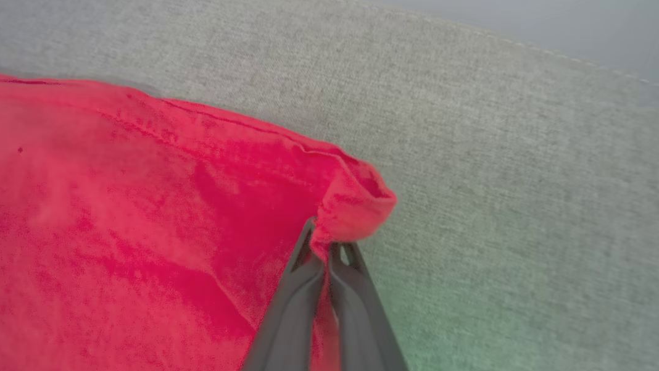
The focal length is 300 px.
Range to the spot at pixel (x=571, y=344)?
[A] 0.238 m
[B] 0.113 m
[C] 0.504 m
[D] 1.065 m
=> [B] 0.113 m
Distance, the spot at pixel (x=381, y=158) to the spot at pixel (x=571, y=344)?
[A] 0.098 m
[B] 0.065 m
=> [A] 0.098 m
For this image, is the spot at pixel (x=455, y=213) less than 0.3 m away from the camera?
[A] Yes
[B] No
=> [A] Yes
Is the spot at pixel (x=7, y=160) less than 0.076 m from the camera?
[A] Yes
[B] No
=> [B] No
